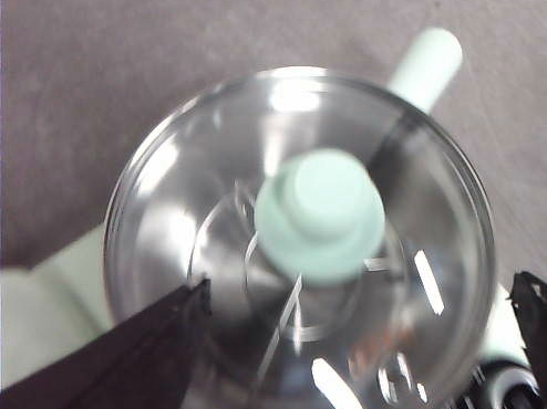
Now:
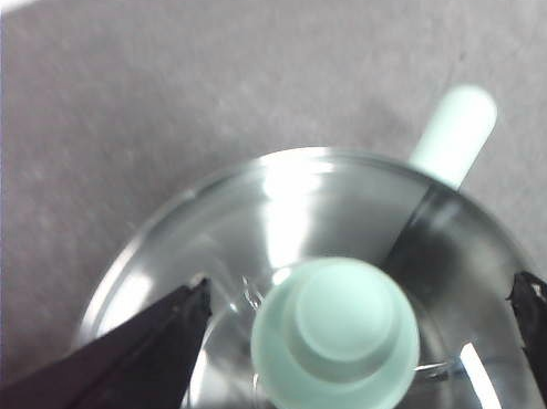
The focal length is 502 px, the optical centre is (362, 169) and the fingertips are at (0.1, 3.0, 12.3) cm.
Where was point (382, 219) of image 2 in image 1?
[359, 139]
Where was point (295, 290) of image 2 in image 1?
[292, 170]
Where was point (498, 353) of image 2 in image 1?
[446, 261]
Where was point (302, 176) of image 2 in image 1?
[294, 92]
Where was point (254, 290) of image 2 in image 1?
[245, 193]
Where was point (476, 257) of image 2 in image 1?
[439, 178]
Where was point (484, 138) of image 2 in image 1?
[449, 78]
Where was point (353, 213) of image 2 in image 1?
[335, 132]
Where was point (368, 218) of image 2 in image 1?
[347, 137]
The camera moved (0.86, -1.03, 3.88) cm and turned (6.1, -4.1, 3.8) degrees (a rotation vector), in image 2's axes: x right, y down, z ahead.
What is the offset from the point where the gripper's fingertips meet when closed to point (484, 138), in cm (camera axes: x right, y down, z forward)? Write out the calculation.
Same point in image 1: (449, 78)
Lens distortion: small, but there's too little parallax to triangulate reliably
Depth ≈ 27.0 cm
Right of the camera = (x − centre x) × depth / focal length = (484 − 362) × 27.0 / 502 = 6.6 cm
Down from the camera = (y − centre y) × depth / focal length = (138 − 169) × 27.0 / 502 = -1.7 cm
Offset = (right, down, depth) − fingertips = (6.6, -1.7, 27.0) − (0.1, 3.0, 12.3) = (6.5, -4.7, 14.7) cm
Between the fingers? no
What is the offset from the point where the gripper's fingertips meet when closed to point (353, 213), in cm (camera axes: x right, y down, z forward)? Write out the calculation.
Same point in image 1: (335, 132)
Lens distortion: small
Corrected for the turn = (335, 132) rotated by (-6.1, 4.1, -3.8) degrees = (370, 186)
Disparity in y = 186 − 213 = -27 px
Pixels from centre = 186 − 169 = 17 px
Depth = (focal length × move down − pixels from centre × move ahead) / disparity = (502 × (-1.03) − 17 × 3.88) / (-27) = (-517.06 − 65.96) / (-27) = -583.02 / (-27) = 21.6 cm
Right of the camera = (x − centre x) × depth / focal length = (353 − 362) × 21.6 / 502 = -0.4 cm
Down from the camera = (y − centre y) × depth / focal length = (213 − 169) × 21.6 / 502 = 1.9 cm
Offset = (right, down, depth) − fingertips = (-0.4, 1.9, 21.6) − (0.1, 3.0, 12.3) = (-0.5, -1.1, 9.3) cm
Between the fingers? no
